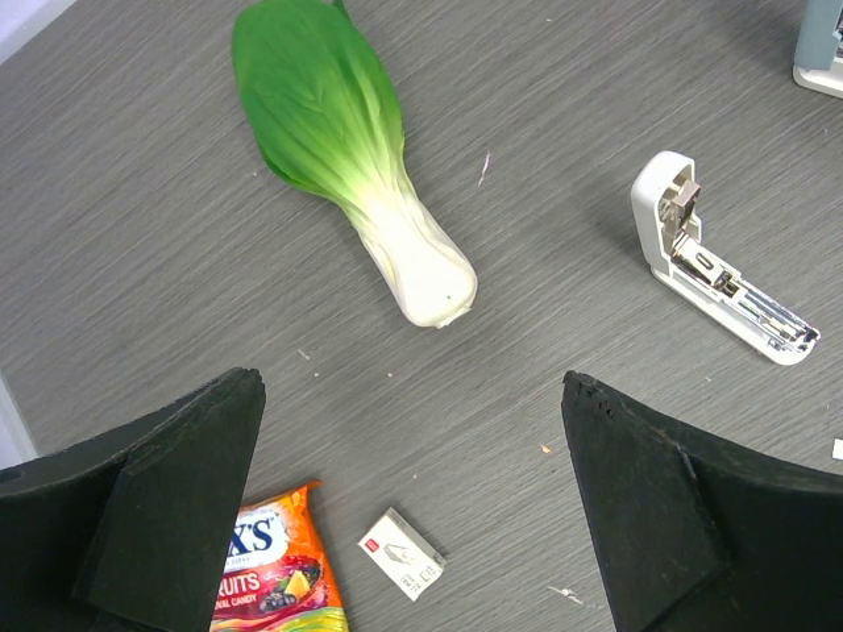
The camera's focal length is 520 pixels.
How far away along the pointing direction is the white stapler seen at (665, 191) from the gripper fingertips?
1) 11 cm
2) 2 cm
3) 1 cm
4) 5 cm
1)
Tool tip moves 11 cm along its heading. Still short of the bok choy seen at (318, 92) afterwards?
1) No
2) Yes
2)
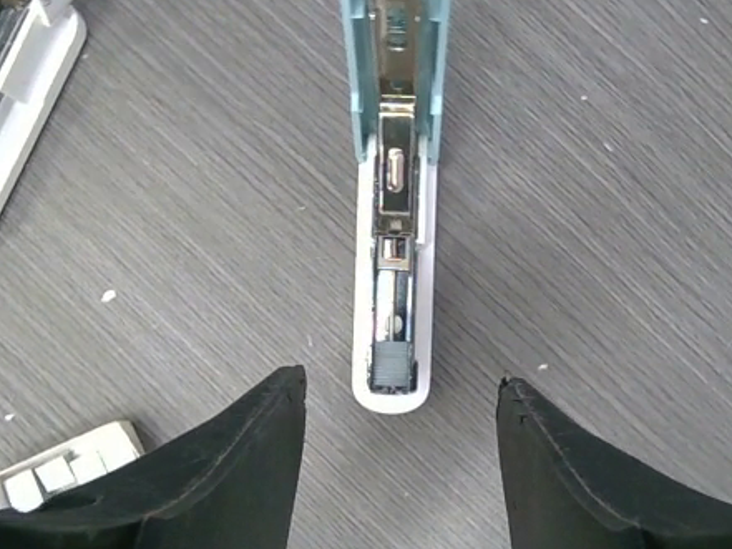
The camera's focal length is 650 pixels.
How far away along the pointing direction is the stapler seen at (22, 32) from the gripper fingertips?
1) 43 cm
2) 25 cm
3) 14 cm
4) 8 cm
3)
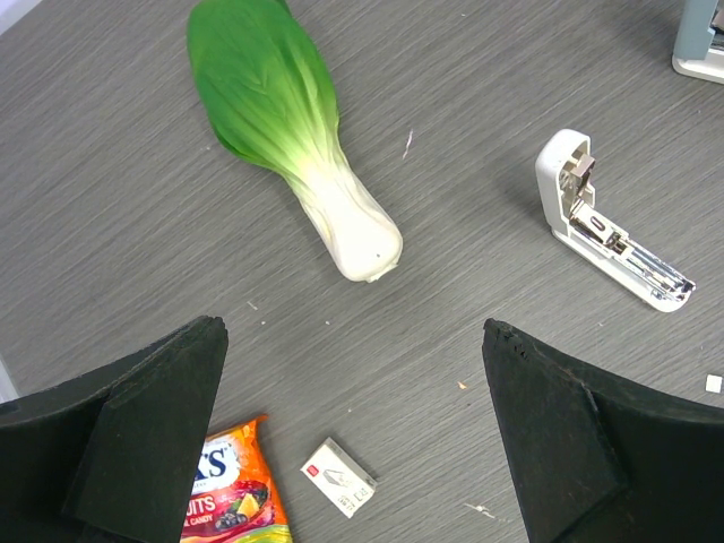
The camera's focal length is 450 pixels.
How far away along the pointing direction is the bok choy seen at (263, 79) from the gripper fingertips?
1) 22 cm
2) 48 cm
1)
